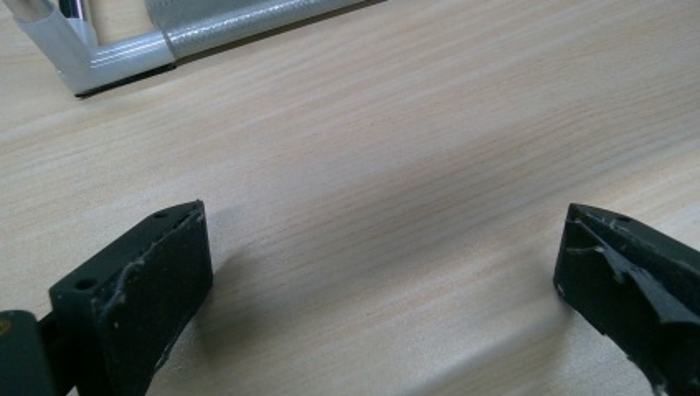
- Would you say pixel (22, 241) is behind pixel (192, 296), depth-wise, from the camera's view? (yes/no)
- yes
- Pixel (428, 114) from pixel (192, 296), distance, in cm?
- 9.1 cm
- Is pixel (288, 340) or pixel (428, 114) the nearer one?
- pixel (288, 340)
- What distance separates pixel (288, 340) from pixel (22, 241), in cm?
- 8.3 cm
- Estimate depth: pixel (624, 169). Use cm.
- 11.3 cm
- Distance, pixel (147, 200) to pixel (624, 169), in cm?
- 15.0 cm
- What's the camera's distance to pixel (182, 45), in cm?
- 12.6 cm
